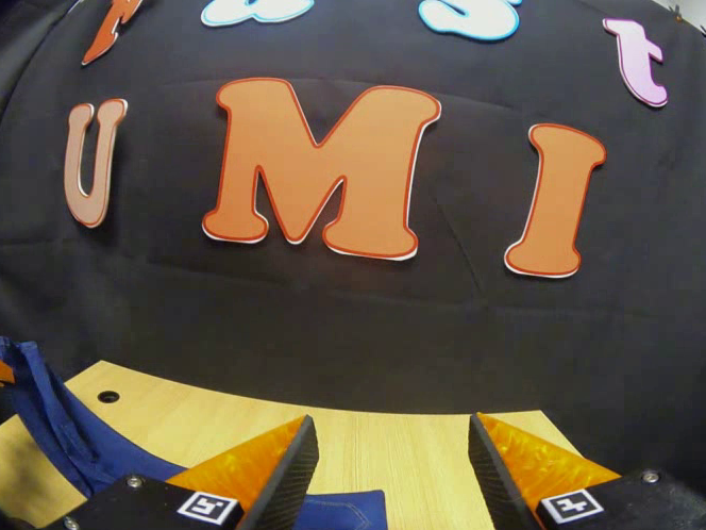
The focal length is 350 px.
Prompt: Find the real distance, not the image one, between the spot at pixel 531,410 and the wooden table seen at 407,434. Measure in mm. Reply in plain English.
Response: Roughly 290 mm in a straight line.

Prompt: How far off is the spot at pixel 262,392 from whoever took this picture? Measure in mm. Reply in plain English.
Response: That's 616 mm.

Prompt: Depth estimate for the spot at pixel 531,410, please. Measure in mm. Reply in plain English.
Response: The spot at pixel 531,410 sits about 604 mm away.

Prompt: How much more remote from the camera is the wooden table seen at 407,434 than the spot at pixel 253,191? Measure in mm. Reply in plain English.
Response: 78 mm.

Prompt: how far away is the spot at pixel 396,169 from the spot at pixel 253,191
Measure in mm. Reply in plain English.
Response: approx 209 mm

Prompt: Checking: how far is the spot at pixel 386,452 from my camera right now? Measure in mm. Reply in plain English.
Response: The spot at pixel 386,452 sits about 494 mm away.

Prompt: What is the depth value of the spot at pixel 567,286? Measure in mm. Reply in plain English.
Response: That's 506 mm.

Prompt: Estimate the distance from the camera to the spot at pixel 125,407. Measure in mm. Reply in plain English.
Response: About 503 mm.

